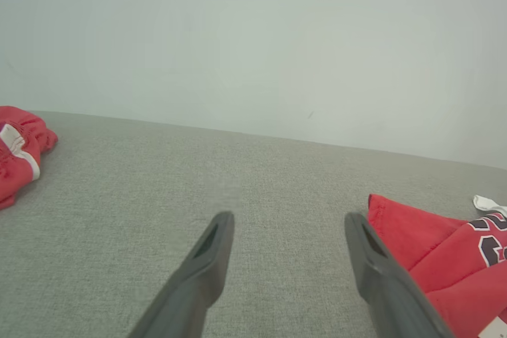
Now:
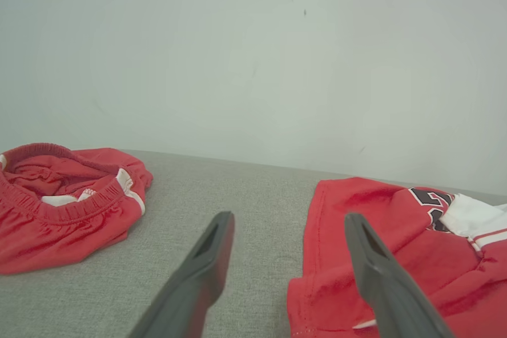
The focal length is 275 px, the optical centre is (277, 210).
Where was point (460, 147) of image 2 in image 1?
[405, 114]
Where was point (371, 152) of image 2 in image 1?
[318, 118]
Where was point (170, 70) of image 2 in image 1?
[90, 20]
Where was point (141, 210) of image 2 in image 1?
[34, 173]
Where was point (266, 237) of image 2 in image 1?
[184, 200]
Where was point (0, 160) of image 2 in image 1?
out of view
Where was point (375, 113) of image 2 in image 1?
[321, 76]
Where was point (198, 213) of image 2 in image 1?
[108, 175]
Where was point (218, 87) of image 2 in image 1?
[148, 42]
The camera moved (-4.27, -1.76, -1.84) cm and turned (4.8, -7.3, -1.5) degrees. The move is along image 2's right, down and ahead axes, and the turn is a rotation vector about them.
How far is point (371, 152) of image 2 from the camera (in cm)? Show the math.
Same point in image 1: (318, 118)
Lens distortion: small
Without the rotation = (318, 118) rotated by (-4.8, 7.3, 1.5) degrees = (355, 142)
Parallax in x = 355 - 371 = -16 px
Pixels from centre = 355 - 277 = 78 px
Depth = (focal length * move right - pixels from centre * move ahead) / parallax = (275 * (-4.27) - 78 * (-1.84)) / (-16) = (-1174.25 - (-143.52)) / (-16) = -1030.73 / (-16) = 64.4 cm
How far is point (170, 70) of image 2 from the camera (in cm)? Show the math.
Same point in image 1: (90, 20)
Lens distortion: too large to triangulate
Depth ~ 54.0 cm
